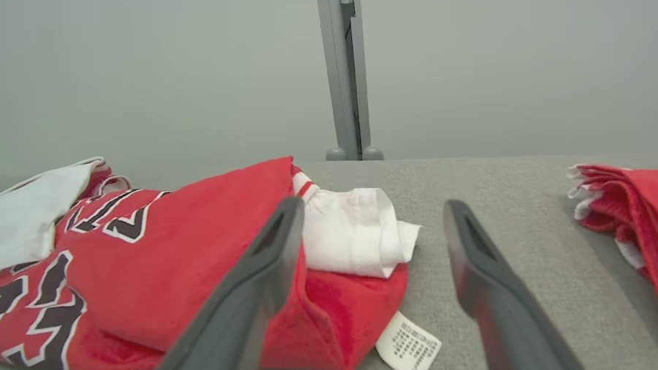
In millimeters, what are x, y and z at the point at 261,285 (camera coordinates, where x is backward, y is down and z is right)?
(-80, 22, -14)

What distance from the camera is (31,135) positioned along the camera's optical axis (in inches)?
31.92

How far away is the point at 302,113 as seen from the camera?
658 millimetres

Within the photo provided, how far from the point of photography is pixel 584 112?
547 millimetres

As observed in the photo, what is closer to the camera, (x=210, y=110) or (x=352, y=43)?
(x=352, y=43)

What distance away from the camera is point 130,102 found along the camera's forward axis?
719 mm

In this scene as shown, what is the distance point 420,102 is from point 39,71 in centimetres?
71.2

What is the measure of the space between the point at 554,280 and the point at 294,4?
0.539 metres

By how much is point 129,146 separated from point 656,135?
99.0 centimetres

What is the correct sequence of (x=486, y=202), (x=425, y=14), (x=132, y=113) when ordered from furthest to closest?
1. (x=132, y=113)
2. (x=425, y=14)
3. (x=486, y=202)

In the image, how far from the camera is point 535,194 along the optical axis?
0.905 ft

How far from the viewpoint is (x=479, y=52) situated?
1.770 ft

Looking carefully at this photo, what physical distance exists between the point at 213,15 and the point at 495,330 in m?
0.655

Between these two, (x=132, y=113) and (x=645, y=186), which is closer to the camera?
(x=645, y=186)

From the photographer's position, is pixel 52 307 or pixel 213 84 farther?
pixel 213 84

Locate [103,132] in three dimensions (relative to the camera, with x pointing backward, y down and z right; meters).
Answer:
(-0.767, -0.105, -0.445)

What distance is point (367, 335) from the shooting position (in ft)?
0.533

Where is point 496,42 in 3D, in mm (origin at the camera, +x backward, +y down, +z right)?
(-527, -224, 261)

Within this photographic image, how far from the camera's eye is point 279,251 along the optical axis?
87 millimetres

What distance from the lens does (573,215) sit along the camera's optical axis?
0.244 m

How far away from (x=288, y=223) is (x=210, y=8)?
0.609 metres

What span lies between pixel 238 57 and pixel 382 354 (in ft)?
1.889

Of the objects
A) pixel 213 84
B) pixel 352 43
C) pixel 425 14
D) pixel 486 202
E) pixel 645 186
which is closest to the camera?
pixel 645 186
